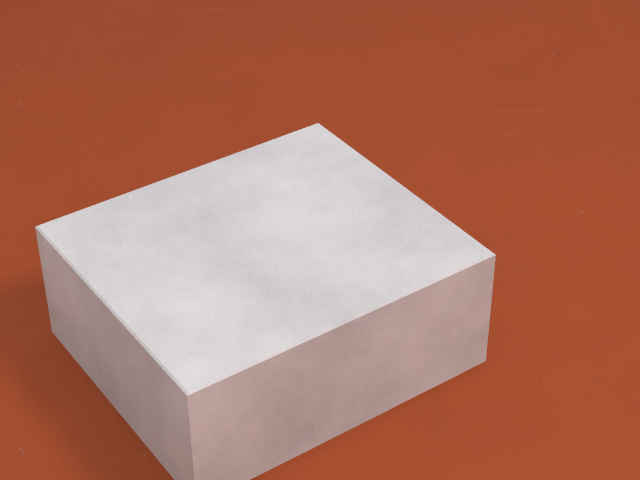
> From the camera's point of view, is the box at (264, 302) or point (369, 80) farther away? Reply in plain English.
Farther: point (369, 80)
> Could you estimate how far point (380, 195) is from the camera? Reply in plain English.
Somewhere near 52.6 cm.
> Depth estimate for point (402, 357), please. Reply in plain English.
That's 49.2 cm.
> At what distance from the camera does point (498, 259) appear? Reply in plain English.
Depth: 58.2 cm.
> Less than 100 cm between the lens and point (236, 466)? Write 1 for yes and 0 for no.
1
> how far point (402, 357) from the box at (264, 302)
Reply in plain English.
About 5.9 cm.
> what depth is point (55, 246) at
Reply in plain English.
It's roughly 49.9 cm from the lens.
